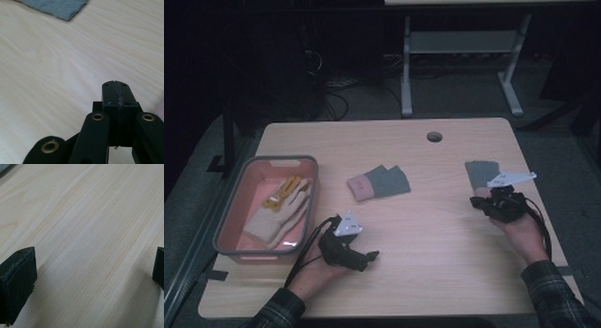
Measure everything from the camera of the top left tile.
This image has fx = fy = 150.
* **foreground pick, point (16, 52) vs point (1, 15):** point (16, 52)
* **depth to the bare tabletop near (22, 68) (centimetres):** 19.1
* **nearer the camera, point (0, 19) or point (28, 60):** point (28, 60)
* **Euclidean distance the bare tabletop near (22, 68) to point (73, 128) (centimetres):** 9.9
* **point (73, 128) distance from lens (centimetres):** 14.7
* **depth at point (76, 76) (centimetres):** 17.7
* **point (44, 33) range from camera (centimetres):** 22.0
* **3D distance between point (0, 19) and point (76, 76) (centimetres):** 16.5
